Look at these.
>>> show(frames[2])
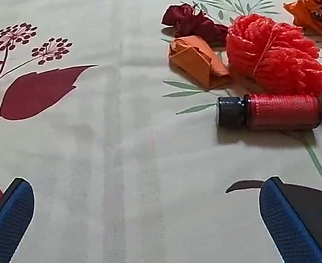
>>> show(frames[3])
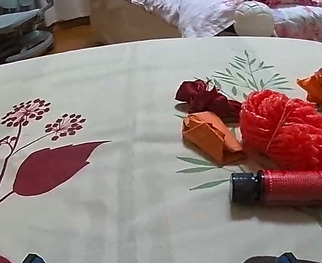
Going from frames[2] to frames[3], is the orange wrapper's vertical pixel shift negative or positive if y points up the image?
Negative.
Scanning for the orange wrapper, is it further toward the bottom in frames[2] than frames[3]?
No.
